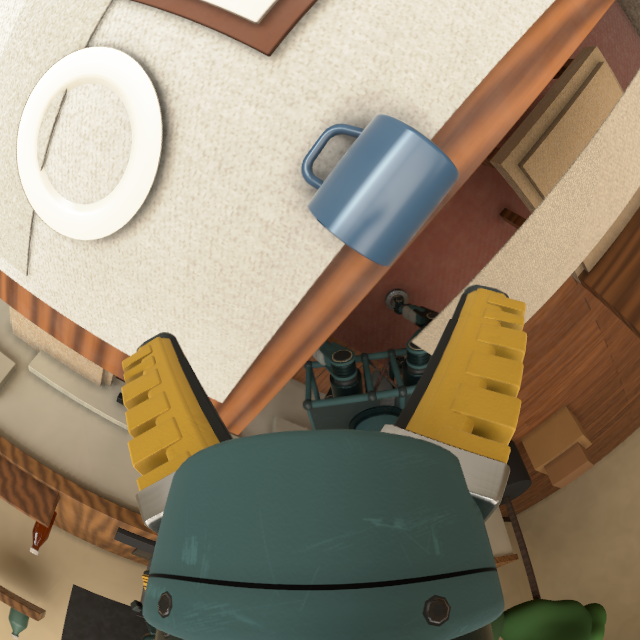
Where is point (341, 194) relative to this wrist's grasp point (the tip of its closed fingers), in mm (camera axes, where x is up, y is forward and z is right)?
(101, 98, 16)

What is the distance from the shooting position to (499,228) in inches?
41.65

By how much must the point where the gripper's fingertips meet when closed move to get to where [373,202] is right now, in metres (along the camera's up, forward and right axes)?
(0.092, 0.090, 0.038)

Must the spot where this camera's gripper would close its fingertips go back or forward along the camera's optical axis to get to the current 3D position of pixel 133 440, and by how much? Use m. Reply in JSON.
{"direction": "back", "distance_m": 0.050}

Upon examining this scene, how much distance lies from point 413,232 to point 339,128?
4.50 inches

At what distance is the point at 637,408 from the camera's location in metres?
2.044

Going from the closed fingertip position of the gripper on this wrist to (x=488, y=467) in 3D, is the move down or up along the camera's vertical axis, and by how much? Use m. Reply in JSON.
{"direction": "down", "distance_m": 0.018}

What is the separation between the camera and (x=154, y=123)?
0.221 metres

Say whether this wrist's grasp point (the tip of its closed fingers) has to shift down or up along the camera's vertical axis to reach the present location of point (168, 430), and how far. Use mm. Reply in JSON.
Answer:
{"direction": "down", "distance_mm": 19}

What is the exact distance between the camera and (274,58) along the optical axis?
203mm

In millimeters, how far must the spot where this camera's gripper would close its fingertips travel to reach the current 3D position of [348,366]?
778

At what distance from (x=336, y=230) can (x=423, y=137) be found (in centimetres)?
9.4

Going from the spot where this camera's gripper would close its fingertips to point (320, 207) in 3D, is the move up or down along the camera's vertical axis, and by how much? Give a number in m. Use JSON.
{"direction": "up", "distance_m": 0.095}

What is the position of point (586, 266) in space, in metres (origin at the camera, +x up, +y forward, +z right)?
(0.141, 0.601, 0.703)

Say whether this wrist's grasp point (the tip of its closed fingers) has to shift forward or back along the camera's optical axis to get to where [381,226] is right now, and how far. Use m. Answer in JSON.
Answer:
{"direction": "forward", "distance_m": 0.098}

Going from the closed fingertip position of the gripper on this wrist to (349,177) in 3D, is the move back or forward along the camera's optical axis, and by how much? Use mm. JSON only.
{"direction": "forward", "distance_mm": 93}

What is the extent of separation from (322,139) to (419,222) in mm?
116

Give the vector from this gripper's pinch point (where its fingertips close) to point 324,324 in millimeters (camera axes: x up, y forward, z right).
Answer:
(4, 255, 6)

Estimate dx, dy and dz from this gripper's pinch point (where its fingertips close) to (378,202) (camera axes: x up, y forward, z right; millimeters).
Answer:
(92, 90, 42)

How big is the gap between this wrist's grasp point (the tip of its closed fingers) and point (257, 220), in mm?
213
